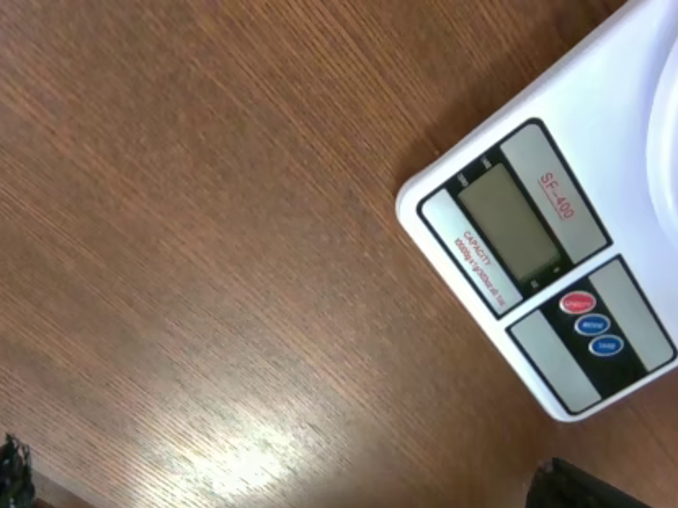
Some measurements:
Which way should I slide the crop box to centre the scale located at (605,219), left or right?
Right.
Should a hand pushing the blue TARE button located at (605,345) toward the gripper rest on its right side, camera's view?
Yes.
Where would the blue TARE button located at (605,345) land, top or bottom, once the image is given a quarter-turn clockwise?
Bottom.
